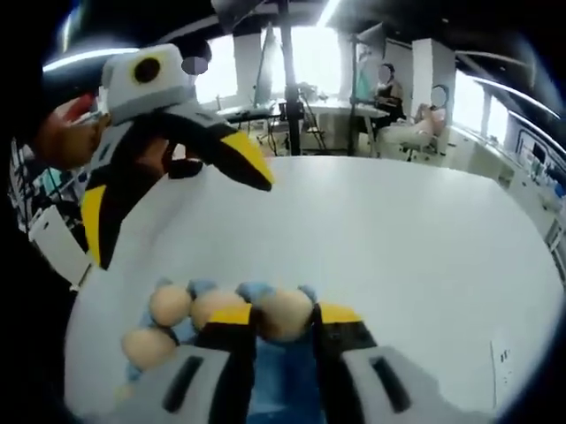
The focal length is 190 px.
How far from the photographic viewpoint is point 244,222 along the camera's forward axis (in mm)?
251

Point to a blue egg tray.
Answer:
[285,382]

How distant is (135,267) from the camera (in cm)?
18.6

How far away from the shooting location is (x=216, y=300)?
113mm

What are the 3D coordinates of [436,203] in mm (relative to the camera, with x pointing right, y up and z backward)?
(283, 27, -264)

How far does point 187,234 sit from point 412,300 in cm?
28.8

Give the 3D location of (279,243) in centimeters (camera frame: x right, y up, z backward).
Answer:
(-0.8, -3.0, -21.7)

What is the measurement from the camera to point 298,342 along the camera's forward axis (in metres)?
0.107

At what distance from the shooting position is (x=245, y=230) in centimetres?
23.5

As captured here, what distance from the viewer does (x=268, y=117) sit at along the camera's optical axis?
45.7 cm

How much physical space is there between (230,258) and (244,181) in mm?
111

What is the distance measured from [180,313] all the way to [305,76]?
3.532m

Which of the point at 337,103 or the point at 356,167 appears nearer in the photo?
the point at 356,167

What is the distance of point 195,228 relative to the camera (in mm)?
245

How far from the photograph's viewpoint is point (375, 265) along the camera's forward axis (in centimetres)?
18.2

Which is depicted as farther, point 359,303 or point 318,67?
point 318,67

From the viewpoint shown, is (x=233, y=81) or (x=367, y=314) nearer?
(x=367, y=314)

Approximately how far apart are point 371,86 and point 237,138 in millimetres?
1602
